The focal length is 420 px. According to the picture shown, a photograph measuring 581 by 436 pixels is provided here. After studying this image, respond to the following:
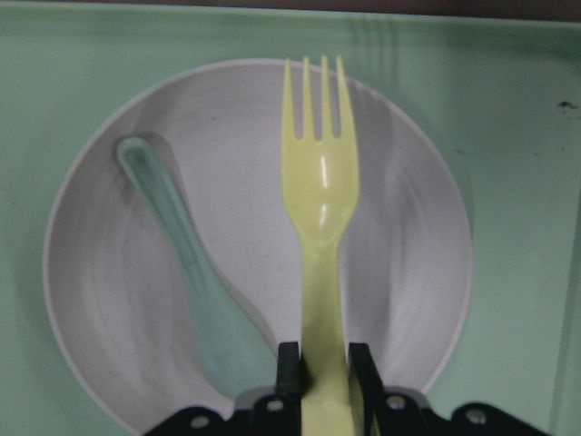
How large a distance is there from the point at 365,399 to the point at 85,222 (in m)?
0.155

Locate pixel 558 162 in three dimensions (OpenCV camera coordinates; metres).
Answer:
(0.145, -0.031, 0.227)

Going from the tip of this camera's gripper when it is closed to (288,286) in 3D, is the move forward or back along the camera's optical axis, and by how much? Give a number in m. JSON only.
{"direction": "forward", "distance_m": 0.065}

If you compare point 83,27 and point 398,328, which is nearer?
point 83,27

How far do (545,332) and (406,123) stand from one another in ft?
0.489

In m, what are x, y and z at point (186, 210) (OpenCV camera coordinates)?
(-0.054, -0.005, 0.216)

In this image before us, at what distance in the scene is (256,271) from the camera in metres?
0.223

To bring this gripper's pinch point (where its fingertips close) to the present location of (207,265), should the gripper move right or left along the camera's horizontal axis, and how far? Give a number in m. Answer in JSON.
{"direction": "left", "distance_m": 0.056}

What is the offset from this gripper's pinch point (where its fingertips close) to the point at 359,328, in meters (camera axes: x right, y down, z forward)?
(0.025, 0.002, 0.070)

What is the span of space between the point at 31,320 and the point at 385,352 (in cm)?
19.0

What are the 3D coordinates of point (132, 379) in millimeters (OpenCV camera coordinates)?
(-85, 85, 225)

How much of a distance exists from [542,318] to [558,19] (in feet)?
0.529

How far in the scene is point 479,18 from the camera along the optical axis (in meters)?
0.213

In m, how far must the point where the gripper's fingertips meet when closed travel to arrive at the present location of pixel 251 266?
0.078

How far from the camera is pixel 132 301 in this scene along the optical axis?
22.1cm

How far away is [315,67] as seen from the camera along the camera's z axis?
0.624 feet

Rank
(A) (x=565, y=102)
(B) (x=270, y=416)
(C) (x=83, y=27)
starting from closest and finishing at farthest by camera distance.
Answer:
(B) (x=270, y=416) → (C) (x=83, y=27) → (A) (x=565, y=102)

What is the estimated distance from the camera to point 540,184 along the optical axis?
0.750 feet

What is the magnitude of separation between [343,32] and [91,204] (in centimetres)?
15.0

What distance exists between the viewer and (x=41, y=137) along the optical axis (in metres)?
0.207

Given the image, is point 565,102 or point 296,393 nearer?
point 296,393

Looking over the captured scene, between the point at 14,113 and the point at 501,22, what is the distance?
0.248 m

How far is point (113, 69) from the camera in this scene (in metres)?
0.205

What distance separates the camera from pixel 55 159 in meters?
0.209

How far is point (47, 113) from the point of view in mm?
205

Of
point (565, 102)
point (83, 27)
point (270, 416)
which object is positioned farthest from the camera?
point (565, 102)

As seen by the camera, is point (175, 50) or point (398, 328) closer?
point (175, 50)
